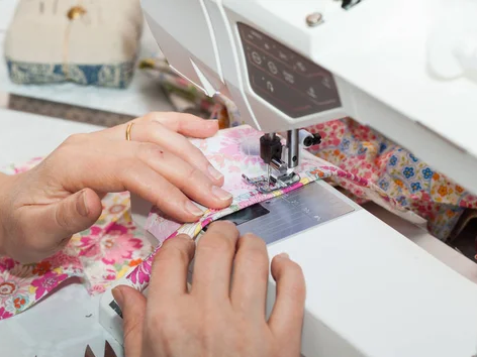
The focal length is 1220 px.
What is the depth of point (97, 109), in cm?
119.5
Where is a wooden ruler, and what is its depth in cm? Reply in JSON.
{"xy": [52, 109], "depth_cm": 119.1}
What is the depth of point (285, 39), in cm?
73.7
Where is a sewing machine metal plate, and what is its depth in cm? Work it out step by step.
Pixel: (291, 213)
Edge pixels: (222, 219), (346, 201)
Size in pixels = sqrt((346 - 222)^2 + (219 - 201)^2) = 125 px
Actual size: about 8.5 cm
Distance from the camera = focal length * actual size / size in pixels = 1220 * 8.5 / 125 = 83.0 cm
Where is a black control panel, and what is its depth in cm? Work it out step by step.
Pixel: (286, 76)
Edge pixels: (239, 32), (330, 109)
Size in pixels = sqrt((330 - 239)^2 + (109 - 32)^2) = 119 px
Actual size: about 7.5 cm
Distance from the camera = focal length * actual size / size in pixels = 1220 * 7.5 / 119 = 76.9 cm
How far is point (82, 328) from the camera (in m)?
0.899
